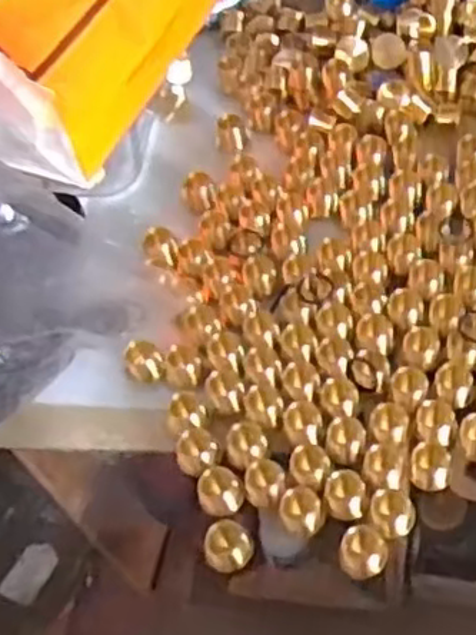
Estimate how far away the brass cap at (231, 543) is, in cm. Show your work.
Edges: (228, 518), (228, 574)
Real size ≈ 2.5 cm
Apparent size = 574 - 518 = 56 px
Focal length ≈ 870 px
Depth = focal length × real size / apparent size = 870 × 2.5 / 56 = 38.8 cm
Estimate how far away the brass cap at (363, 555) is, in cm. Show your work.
Edges: (362, 523), (362, 581)
Real size ≈ 2.6 cm
Apparent size = 581 - 523 = 58 px
Depth = focal length × real size / apparent size = 870 × 2.6 / 58 = 39.0 cm
